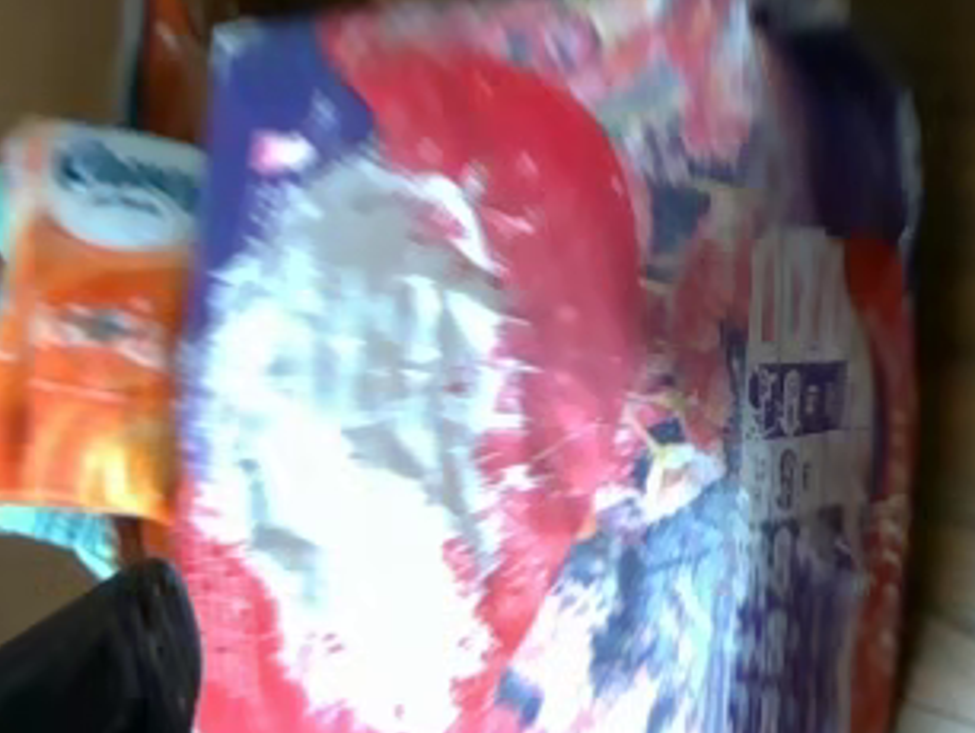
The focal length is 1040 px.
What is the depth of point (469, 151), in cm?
13.0
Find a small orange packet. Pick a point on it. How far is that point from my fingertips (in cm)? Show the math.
Where the fingertips would meet: at (635, 627), depth ≈ 9.5 cm
Small orange packet: at (62, 422), depth ≈ 18.5 cm
Forward = object depth − fingertip depth = 18.5 − 9.5 = 9.0 cm
Right of the fingertips ≈ -10.3 cm
Down from the fingertips ≈ -0.3 cm
Distance = √(forward² + right² + down²) = √(9.0² + (-10.3)² + (-0.3)²) = 13.7 cm
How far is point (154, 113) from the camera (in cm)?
22.1
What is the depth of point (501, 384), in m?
0.123
